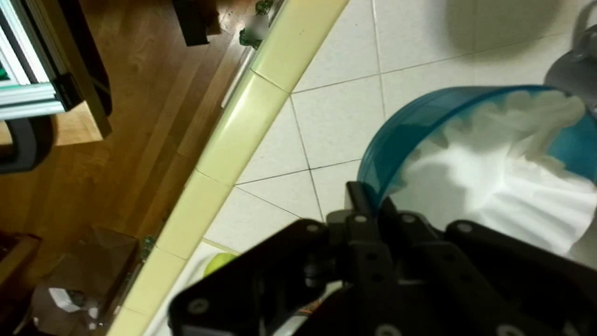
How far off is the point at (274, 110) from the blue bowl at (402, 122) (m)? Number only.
0.274
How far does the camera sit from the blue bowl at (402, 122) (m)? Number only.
0.155
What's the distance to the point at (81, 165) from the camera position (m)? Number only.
1.474
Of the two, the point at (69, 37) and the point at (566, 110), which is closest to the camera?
point at (566, 110)
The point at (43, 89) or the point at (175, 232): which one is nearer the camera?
point at (43, 89)
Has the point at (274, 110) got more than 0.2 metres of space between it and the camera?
yes
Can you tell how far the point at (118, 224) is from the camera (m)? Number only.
1.639
